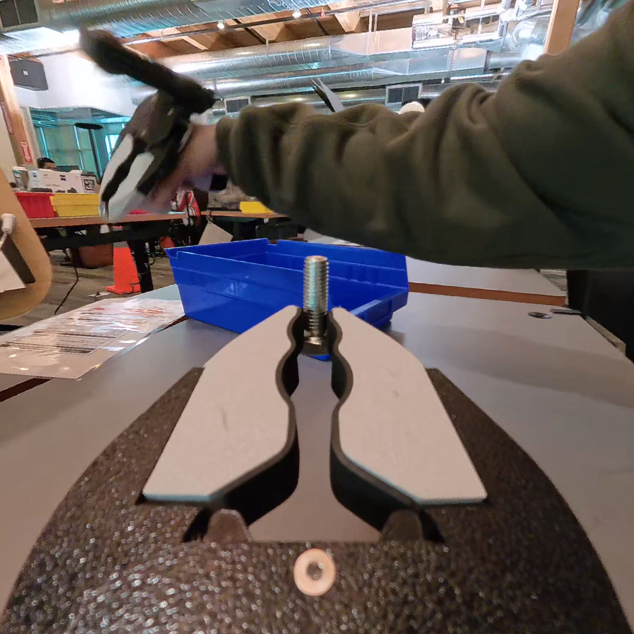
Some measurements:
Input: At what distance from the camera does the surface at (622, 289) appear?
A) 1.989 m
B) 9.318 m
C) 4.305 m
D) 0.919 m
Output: D) 0.919 m
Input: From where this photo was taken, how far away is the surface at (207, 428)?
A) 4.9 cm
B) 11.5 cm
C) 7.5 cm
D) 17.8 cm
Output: C) 7.5 cm
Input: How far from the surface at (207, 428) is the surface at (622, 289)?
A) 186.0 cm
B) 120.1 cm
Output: B) 120.1 cm
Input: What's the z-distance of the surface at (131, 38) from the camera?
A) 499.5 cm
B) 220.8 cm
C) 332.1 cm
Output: A) 499.5 cm
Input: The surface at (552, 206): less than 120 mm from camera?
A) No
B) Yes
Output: A) No
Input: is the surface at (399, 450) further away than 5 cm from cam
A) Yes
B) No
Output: A) Yes
